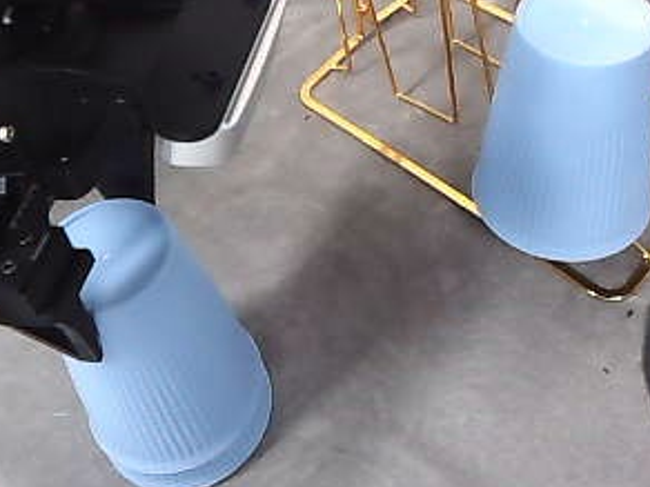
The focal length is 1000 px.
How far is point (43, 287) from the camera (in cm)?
34.3
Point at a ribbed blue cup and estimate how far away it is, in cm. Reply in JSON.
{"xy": [179, 388], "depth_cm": 41.3}
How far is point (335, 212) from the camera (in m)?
0.55
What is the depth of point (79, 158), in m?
0.34
